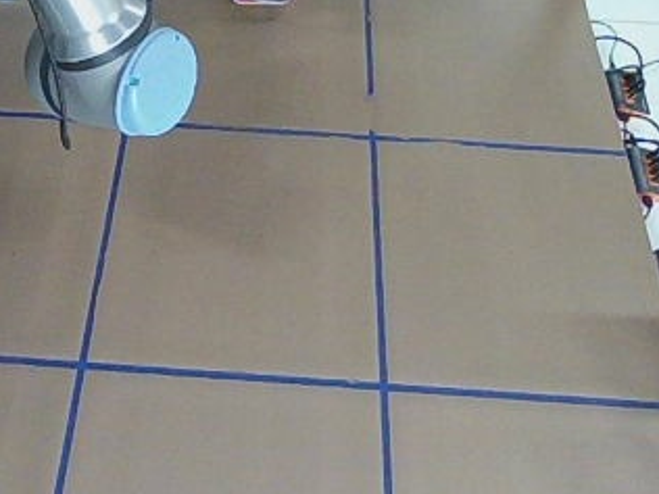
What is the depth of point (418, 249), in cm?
112.2
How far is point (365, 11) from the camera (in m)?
1.402
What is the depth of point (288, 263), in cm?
111.3
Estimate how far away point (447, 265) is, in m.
1.107
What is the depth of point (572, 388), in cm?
100.6
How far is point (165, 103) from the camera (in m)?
0.816
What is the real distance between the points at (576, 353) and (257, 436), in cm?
44.4
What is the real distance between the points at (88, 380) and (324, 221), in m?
0.405
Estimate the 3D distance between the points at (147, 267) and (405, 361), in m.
0.379
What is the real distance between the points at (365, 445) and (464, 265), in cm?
30.1
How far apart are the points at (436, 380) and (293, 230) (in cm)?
28.7
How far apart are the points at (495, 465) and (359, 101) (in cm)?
58.9
